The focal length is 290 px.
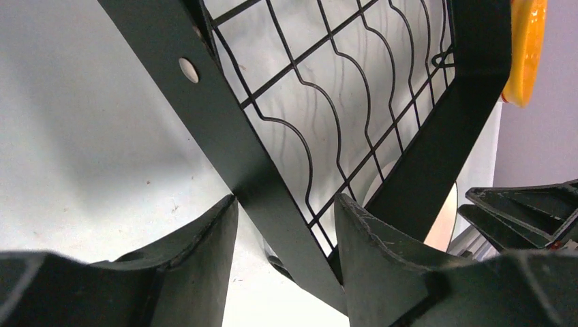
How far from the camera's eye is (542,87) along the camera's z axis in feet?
1.772

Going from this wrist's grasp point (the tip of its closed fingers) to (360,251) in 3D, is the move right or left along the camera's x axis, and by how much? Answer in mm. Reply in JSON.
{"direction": "right", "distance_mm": 26}

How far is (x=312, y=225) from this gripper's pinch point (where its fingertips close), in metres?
0.078

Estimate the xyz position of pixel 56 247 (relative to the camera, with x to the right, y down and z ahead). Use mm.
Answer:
(-95, 34, 117)

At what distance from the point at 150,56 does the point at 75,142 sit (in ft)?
0.151

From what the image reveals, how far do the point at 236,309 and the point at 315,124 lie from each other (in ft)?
0.437

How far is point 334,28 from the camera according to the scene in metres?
0.201

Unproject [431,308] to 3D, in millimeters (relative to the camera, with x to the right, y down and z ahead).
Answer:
(27, 28, 56)

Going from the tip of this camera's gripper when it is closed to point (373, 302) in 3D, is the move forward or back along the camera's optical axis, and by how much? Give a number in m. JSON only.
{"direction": "back", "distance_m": 0.065}

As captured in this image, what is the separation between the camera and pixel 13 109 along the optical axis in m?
0.102

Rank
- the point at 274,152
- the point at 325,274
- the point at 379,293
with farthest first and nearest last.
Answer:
the point at 274,152, the point at 325,274, the point at 379,293

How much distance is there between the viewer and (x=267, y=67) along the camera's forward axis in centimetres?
17.0

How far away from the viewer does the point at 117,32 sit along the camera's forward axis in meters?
0.119

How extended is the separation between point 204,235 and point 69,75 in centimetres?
8.3

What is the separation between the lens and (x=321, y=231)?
0.750ft

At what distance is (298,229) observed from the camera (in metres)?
0.127

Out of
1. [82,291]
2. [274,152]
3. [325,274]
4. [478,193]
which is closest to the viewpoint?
[82,291]

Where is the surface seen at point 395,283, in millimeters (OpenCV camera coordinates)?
(24, 27, 66)

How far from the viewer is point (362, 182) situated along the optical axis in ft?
0.827

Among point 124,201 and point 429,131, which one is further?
point 429,131

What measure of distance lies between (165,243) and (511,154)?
0.709 metres

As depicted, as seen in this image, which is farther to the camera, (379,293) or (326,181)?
(326,181)

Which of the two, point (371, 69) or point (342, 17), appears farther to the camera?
point (371, 69)

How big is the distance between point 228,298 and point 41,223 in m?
0.108

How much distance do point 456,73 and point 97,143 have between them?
0.330 m

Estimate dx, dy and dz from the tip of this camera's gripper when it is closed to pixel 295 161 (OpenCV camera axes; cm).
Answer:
(0.5, -2.0, 5.0)

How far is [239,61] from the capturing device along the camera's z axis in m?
0.158
